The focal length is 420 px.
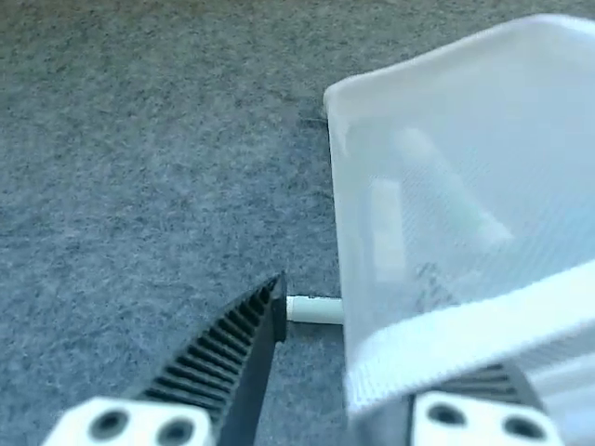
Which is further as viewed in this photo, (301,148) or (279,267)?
(301,148)

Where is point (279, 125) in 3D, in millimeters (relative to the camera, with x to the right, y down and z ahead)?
(-15, -74, 291)

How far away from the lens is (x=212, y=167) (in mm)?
270

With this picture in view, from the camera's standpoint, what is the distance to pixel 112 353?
0.202 metres

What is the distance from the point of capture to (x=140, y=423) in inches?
2.91

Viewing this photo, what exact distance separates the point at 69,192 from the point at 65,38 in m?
0.172

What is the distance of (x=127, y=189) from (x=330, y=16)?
23.5cm

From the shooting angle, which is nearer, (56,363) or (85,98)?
(56,363)

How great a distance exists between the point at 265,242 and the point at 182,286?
51 millimetres

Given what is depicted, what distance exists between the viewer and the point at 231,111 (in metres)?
0.299

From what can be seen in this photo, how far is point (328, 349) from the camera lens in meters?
0.203

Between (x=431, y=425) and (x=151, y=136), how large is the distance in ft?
0.879

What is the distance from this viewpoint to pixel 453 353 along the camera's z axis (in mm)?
86

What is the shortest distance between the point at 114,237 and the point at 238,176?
0.266 feet

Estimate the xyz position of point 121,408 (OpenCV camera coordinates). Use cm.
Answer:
(-3.3, 3.2, 7.7)

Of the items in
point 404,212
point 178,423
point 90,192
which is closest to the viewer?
point 178,423

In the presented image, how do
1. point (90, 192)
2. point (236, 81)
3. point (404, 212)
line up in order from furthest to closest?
1. point (236, 81)
2. point (90, 192)
3. point (404, 212)

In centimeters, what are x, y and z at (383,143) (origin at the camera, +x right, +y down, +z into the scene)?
(4.5, -4.8, 22.8)

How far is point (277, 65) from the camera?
0.329m

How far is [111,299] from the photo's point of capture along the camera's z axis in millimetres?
218

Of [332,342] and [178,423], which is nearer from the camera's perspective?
[178,423]

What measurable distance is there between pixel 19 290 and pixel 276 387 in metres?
0.145

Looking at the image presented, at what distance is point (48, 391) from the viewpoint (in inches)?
7.56
